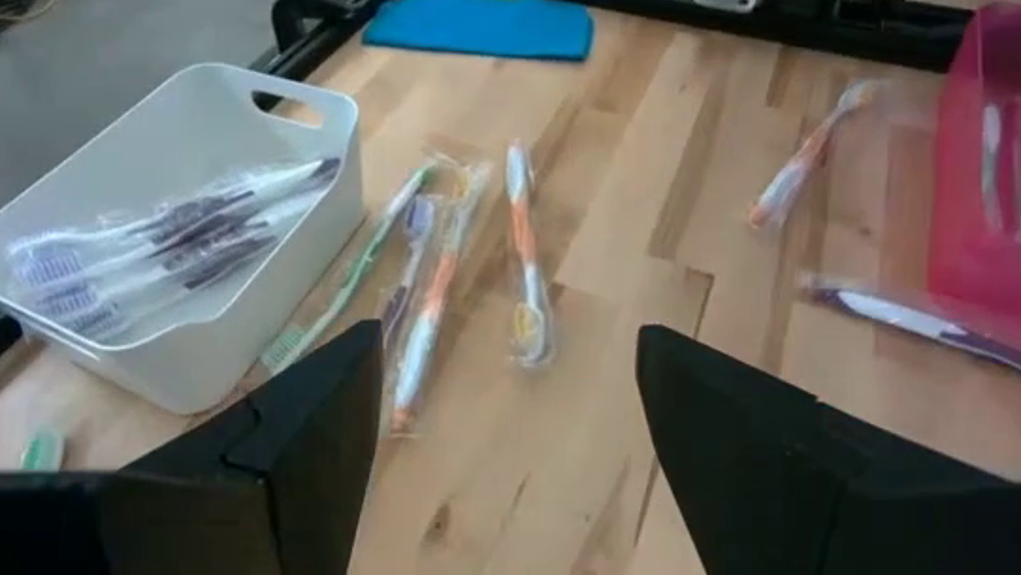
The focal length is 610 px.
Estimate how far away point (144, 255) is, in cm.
33.1
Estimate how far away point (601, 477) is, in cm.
29.0
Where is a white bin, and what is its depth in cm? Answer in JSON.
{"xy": [272, 225], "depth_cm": 36.0}
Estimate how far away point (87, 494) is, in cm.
3.5
